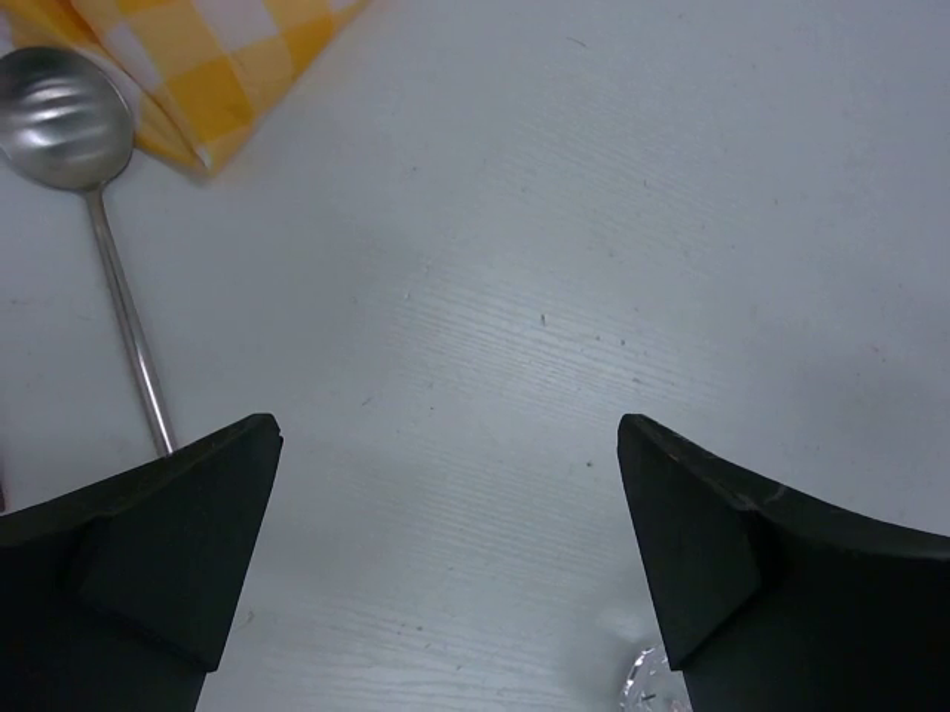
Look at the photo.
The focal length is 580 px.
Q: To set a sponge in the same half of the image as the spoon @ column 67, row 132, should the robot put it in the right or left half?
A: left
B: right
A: A
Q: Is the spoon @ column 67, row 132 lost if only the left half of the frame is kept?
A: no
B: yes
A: A
